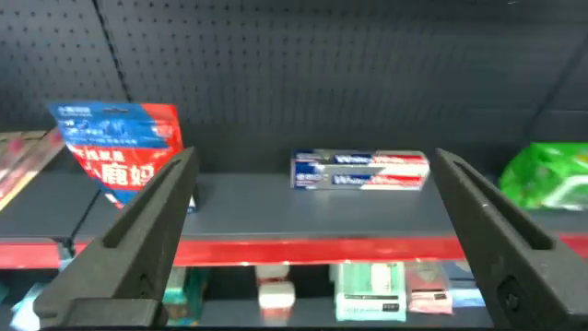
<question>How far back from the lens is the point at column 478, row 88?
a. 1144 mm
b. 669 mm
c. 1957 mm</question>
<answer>b. 669 mm</answer>
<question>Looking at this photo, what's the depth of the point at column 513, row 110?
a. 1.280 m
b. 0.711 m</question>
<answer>b. 0.711 m</answer>
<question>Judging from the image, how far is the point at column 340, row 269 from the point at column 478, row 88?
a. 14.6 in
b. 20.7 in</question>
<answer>b. 20.7 in</answer>
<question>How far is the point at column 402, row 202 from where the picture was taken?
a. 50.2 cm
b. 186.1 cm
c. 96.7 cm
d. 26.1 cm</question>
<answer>a. 50.2 cm</answer>
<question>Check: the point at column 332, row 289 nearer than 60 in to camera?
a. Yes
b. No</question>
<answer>a. Yes</answer>
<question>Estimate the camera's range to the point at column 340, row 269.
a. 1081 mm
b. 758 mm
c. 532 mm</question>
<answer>b. 758 mm</answer>
